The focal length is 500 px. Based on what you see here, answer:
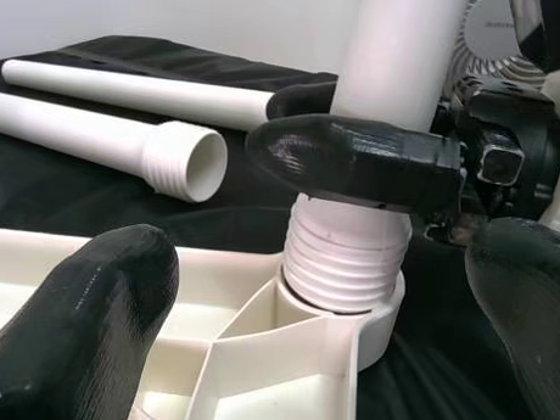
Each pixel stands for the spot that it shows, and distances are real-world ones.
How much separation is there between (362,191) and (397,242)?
0.143 feet

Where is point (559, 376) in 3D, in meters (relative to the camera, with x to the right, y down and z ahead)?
(0.041, 0.024, 0.071)

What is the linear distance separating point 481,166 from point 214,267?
0.401 ft

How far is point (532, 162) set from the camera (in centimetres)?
15.5

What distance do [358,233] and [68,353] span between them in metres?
0.13

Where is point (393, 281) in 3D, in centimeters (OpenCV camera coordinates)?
(4.6, 2.9, 20.1)

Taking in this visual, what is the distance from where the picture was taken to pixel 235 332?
190 mm

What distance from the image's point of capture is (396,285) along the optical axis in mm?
209

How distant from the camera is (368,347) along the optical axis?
198mm

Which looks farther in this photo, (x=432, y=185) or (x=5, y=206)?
(x=5, y=206)

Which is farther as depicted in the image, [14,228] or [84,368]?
[14,228]

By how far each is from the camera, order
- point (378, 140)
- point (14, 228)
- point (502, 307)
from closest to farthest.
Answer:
point (502, 307)
point (378, 140)
point (14, 228)

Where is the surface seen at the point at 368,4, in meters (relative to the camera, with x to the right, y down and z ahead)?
(0.029, -0.067, 0.160)

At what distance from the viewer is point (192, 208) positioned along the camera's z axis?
30.3 centimetres

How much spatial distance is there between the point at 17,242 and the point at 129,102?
0.22 metres

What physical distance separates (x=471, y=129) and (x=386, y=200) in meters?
0.04

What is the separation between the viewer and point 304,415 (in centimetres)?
17.5

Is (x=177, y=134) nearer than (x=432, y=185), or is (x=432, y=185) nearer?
(x=432, y=185)

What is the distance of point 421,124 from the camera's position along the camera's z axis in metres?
0.17

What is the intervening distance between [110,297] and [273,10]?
83.7 cm

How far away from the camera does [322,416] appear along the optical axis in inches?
6.88

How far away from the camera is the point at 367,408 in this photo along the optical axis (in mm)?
186

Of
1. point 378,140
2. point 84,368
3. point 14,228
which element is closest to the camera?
point 84,368
